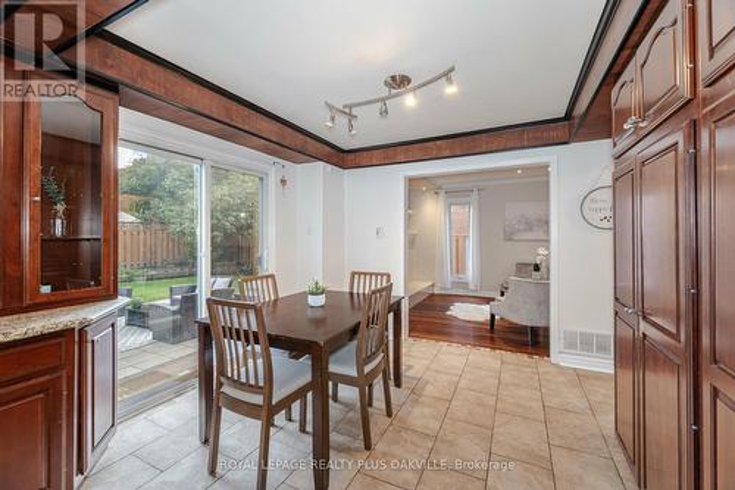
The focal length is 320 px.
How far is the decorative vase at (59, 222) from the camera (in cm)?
190.7
